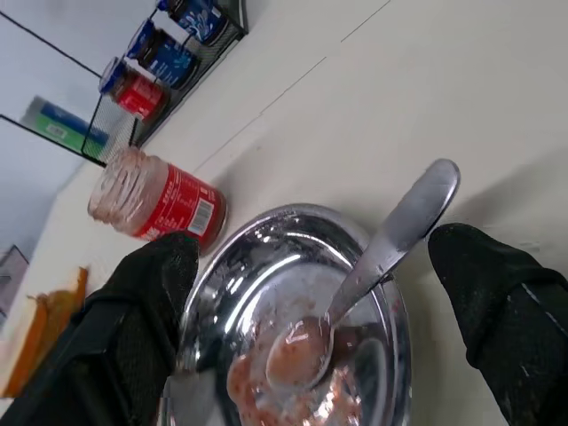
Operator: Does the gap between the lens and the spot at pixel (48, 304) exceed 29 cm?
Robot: Yes.
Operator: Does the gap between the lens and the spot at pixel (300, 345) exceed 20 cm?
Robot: No.
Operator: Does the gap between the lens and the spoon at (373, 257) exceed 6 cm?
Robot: Yes.
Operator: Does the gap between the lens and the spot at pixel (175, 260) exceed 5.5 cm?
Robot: Yes.
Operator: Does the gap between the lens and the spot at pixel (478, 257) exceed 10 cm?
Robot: No.
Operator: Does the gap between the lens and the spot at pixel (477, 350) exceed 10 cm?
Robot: No.
